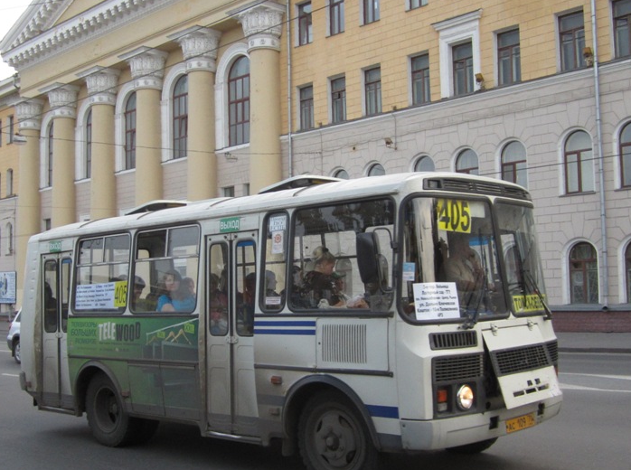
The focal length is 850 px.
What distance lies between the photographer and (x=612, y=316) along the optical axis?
2487 centimetres

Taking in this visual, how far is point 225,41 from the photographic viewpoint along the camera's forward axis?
38.5 m

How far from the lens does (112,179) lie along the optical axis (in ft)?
146

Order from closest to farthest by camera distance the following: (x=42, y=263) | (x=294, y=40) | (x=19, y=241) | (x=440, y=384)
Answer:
(x=440, y=384) → (x=42, y=263) → (x=294, y=40) → (x=19, y=241)

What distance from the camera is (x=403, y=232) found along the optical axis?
6.63 metres

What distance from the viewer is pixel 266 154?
3508 cm

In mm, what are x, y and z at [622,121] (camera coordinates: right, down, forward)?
(9030, -3339, 25178)

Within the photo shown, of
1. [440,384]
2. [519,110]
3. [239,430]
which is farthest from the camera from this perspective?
[519,110]

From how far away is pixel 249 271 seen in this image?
7.93 meters

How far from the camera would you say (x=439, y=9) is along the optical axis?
97.2ft

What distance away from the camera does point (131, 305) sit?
9278mm

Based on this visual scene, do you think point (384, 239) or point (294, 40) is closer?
point (384, 239)

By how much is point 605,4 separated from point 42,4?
107 feet

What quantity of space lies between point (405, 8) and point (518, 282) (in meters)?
25.0

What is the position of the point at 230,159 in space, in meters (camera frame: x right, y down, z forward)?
(-3.75, -3.32, 37.47)

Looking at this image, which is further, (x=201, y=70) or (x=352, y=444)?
(x=201, y=70)

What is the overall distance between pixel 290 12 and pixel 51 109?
19990mm

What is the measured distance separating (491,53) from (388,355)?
2334 cm

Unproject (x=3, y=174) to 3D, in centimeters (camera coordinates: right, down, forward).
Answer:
(-2052, -395, 5596)

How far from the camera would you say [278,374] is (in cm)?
748

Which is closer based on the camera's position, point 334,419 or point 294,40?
point 334,419

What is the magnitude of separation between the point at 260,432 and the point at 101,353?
2805 millimetres

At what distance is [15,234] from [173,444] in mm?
46945
